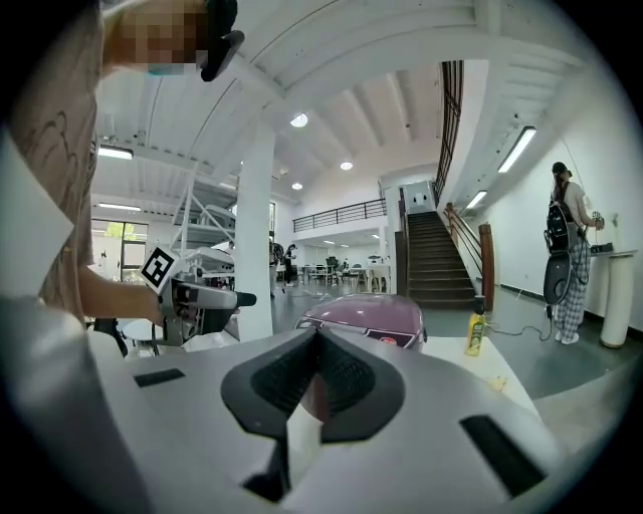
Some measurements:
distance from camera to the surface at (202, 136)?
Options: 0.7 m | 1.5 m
1.5 m
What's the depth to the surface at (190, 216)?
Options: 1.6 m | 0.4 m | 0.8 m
1.6 m
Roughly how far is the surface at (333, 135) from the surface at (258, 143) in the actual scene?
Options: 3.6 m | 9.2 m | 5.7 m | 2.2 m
5.7 m
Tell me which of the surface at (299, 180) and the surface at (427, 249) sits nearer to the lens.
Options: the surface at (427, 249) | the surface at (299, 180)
the surface at (427, 249)
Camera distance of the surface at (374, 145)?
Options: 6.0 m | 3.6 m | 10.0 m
6.0 m
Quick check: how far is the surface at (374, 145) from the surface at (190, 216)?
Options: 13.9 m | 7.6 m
7.6 m
